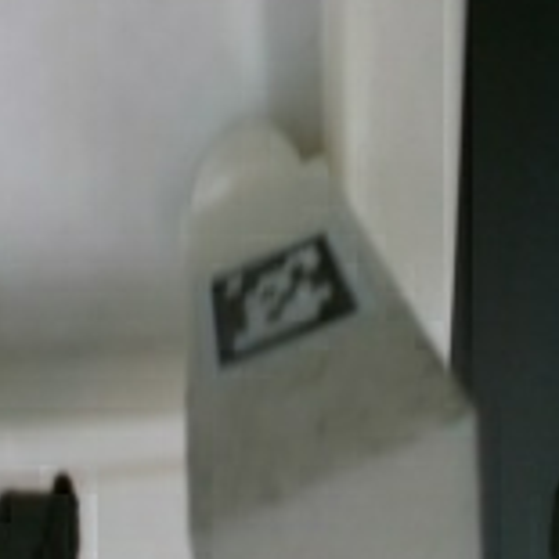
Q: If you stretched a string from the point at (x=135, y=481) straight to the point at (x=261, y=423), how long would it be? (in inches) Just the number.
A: 2.9
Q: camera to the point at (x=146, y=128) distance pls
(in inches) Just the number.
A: 5.7
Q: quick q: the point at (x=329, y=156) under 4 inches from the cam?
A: no
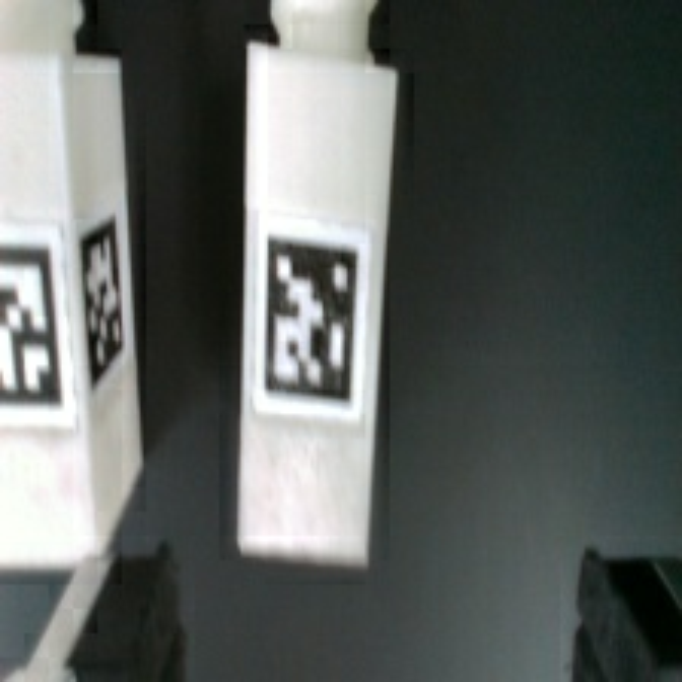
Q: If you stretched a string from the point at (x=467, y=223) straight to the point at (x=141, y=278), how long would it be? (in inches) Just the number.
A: 3.6
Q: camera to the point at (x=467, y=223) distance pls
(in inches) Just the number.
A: 5.4
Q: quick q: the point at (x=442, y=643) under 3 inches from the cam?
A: no
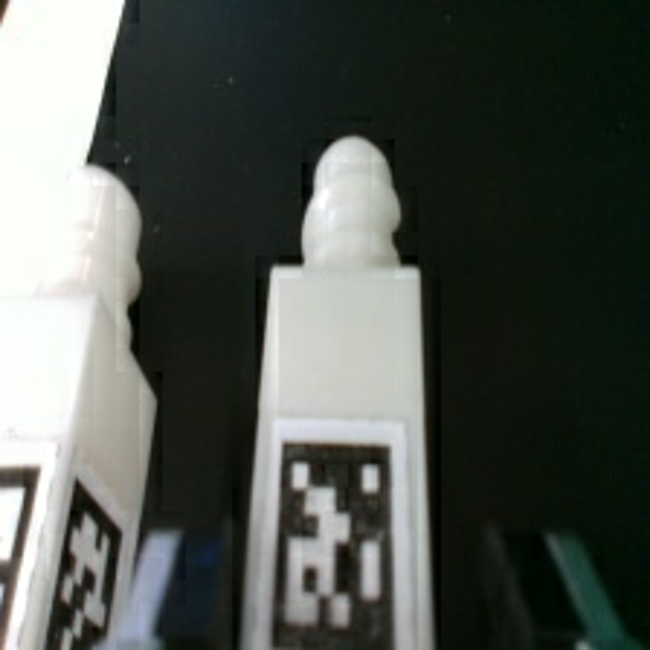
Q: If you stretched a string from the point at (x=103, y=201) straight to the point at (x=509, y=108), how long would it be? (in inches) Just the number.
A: 4.7
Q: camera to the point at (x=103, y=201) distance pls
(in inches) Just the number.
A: 4.6
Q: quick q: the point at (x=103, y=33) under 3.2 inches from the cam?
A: no
